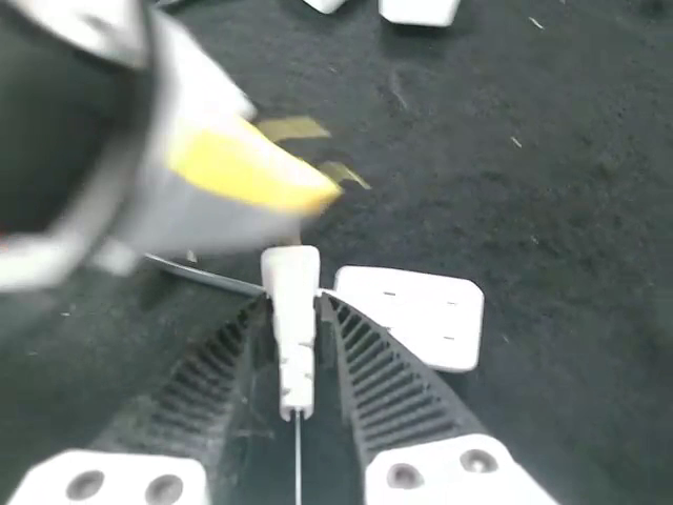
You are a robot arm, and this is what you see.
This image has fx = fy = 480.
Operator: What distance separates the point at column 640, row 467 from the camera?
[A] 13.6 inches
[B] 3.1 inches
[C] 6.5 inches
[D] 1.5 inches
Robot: C
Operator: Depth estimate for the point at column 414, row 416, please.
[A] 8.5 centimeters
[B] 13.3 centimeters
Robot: A
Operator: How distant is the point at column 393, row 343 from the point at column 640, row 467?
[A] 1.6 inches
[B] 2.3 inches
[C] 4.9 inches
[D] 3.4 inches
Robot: C
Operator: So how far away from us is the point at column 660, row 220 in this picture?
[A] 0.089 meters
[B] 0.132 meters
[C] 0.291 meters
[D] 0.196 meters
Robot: D
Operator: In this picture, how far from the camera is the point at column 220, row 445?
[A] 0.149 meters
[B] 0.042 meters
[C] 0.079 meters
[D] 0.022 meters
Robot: C
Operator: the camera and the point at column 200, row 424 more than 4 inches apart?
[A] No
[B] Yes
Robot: A
